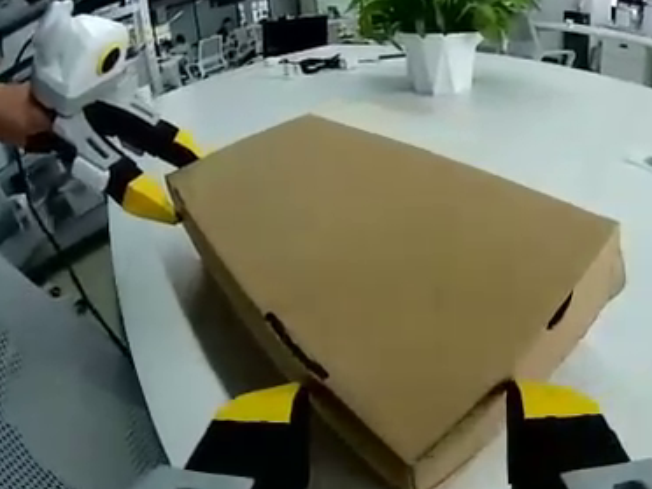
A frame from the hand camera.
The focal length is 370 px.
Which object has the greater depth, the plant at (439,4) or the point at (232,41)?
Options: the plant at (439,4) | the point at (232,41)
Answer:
the point at (232,41)
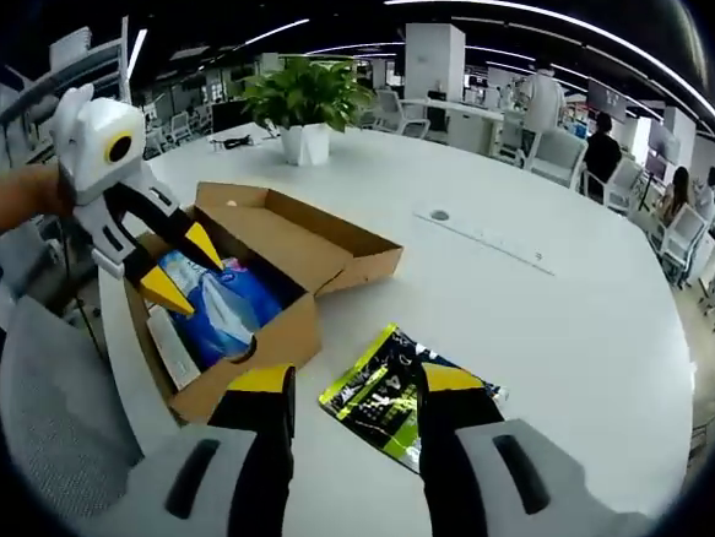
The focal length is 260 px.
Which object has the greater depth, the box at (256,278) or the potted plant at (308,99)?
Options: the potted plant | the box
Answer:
the potted plant
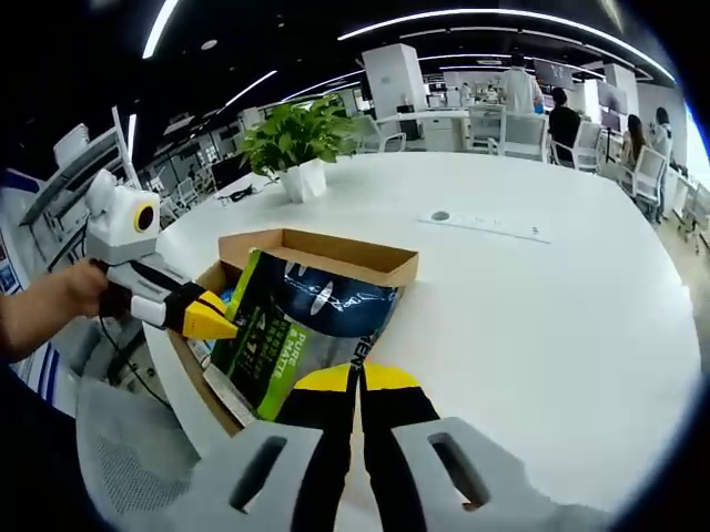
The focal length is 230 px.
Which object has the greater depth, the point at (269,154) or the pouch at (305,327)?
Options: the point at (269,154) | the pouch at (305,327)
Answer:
the point at (269,154)
